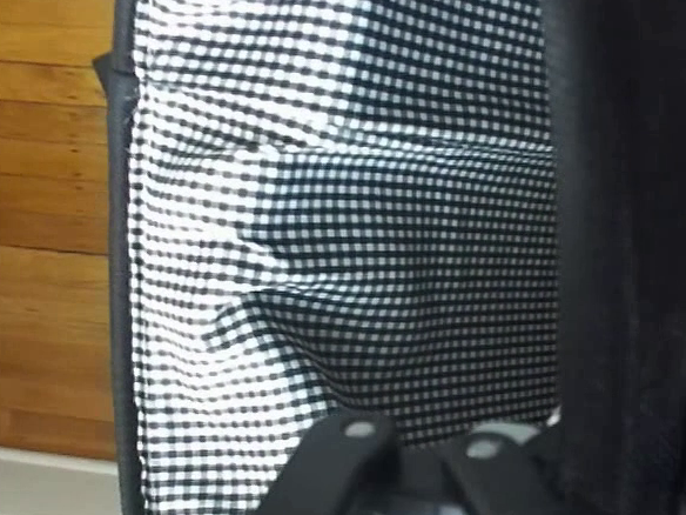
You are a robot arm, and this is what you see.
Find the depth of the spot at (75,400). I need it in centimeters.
138.9

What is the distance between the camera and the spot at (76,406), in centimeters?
139.0

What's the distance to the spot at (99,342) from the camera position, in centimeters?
136.3

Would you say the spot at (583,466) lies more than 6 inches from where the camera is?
nope

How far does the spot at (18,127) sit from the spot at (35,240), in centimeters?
16.4

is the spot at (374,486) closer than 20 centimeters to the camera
yep

